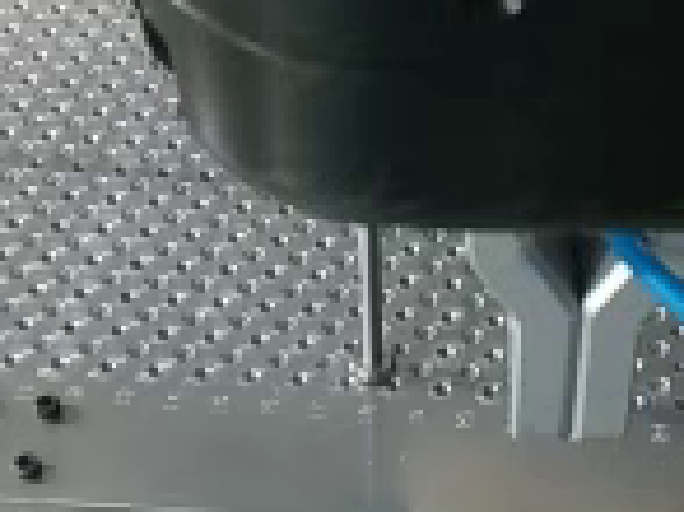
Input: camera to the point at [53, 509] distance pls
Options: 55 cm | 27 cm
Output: 55 cm
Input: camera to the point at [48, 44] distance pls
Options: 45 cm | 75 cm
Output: 75 cm
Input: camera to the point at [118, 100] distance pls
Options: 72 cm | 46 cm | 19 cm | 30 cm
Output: 72 cm
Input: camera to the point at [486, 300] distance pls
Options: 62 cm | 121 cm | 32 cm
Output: 62 cm
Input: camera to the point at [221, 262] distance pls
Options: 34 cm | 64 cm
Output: 64 cm
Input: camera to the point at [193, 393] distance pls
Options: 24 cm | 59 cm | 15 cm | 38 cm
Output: 59 cm
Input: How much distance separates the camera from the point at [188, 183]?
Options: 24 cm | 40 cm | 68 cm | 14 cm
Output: 68 cm
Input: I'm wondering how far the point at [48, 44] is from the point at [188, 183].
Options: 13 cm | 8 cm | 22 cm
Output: 13 cm
